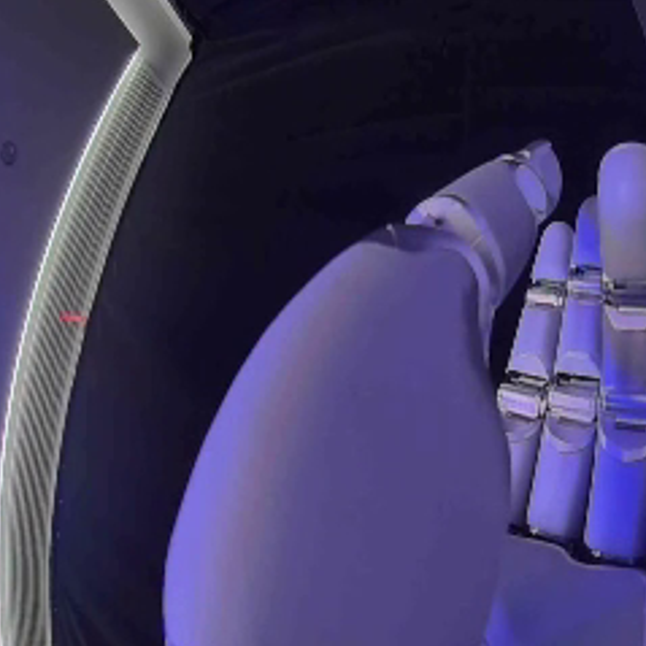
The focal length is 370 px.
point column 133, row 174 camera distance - 139.1 centimeters
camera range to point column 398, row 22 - 88.9 centimeters
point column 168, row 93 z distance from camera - 146.0 centimeters
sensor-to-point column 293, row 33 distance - 111.8 centimeters
